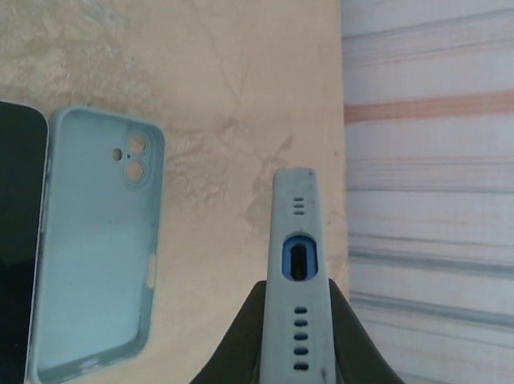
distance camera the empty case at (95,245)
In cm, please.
23.6

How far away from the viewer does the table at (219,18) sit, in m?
0.339

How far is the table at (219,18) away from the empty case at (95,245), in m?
0.206

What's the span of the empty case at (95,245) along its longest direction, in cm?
15.1

